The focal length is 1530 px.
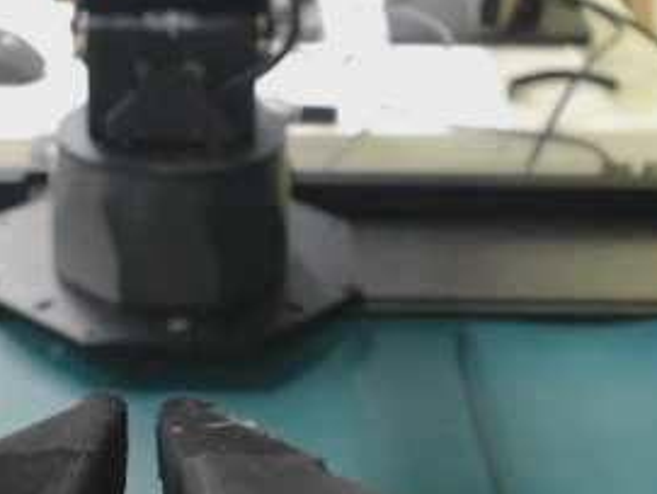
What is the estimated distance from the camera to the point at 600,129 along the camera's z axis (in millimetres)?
1302

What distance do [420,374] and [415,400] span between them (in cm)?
2.9

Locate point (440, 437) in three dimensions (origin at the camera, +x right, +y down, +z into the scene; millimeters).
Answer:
(53, 90, 723)

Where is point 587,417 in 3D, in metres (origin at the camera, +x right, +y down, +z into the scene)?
(0.127, 0.084, 0.749)

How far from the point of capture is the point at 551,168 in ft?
4.17

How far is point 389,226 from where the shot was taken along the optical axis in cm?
96.1

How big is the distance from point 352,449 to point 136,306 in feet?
0.47

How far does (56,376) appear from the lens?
75.5 cm

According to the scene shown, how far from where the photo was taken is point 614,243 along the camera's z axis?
0.96 m

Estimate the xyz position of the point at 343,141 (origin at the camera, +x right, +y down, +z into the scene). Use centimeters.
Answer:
(1.1, -8.5, 125.7)

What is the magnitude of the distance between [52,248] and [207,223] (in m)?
0.11

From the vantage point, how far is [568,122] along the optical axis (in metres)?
1.31

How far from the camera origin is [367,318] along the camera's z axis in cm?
83.8

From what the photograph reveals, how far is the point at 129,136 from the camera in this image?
73.3 centimetres

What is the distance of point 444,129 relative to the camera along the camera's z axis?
1.27 metres
